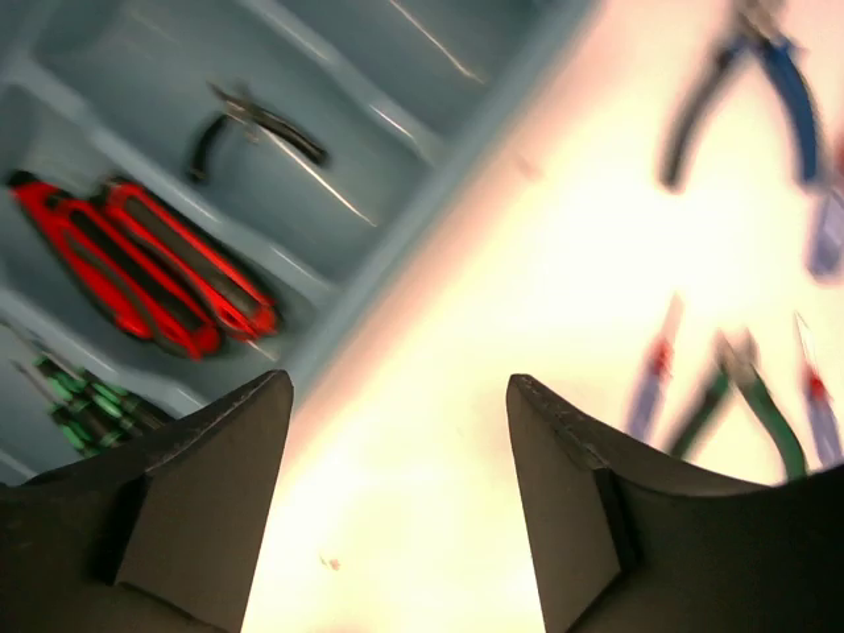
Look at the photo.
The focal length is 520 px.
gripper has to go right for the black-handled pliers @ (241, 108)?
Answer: No
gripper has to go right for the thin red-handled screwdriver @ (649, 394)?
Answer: Yes
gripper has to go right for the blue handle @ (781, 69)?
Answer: Yes
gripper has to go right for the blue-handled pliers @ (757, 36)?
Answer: Yes
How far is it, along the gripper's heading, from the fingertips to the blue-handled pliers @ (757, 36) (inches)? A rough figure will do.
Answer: 12 in.
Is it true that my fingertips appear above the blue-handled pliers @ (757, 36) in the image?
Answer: No.
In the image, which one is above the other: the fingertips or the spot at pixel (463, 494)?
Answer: In the image, the fingertips are above the spot at pixel (463, 494).
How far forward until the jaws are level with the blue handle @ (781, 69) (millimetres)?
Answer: The blue handle @ (781, 69): 286 mm.
